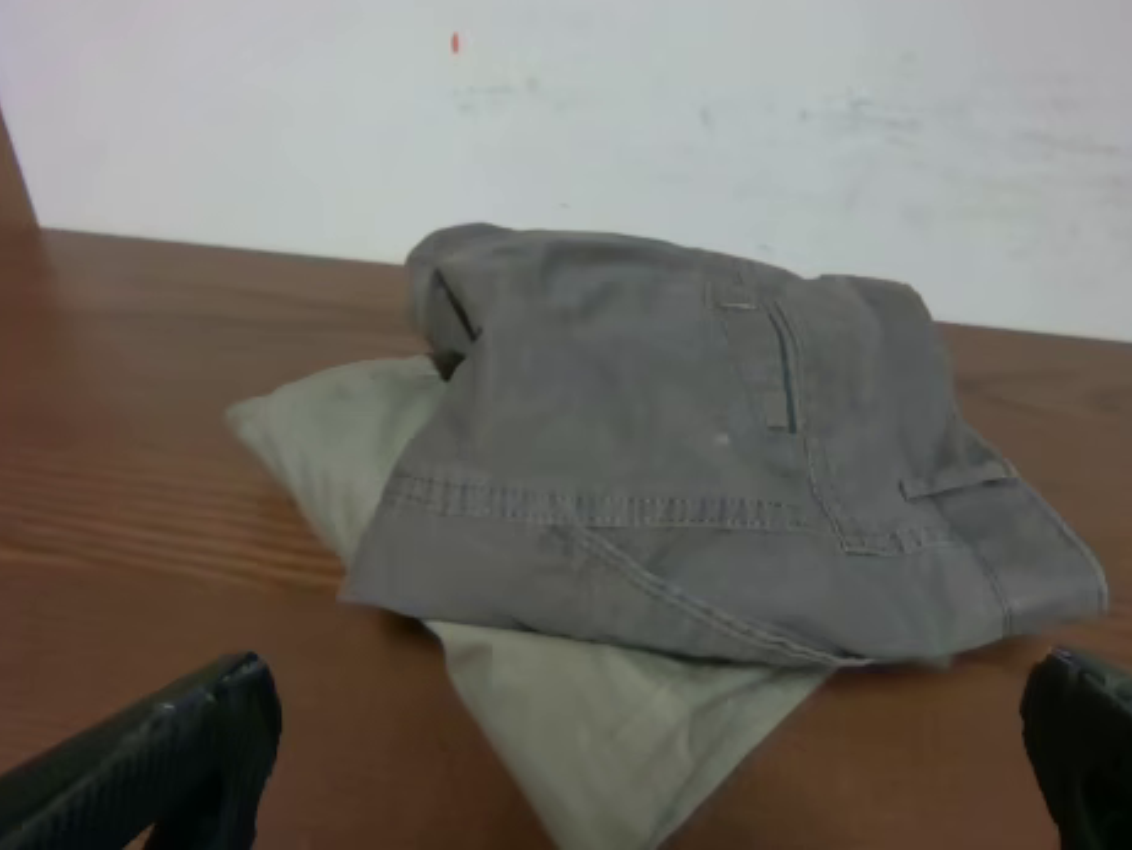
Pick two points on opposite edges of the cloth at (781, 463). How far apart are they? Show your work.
Actual span ~ 22.2 cm
Edges: (437, 414), (1045, 502)
Span in the image = sqrt((1045 - 437)**2 + (502 - 414)**2) = 614 px
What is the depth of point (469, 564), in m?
0.249
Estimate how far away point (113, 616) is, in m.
0.307
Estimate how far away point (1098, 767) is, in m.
0.081
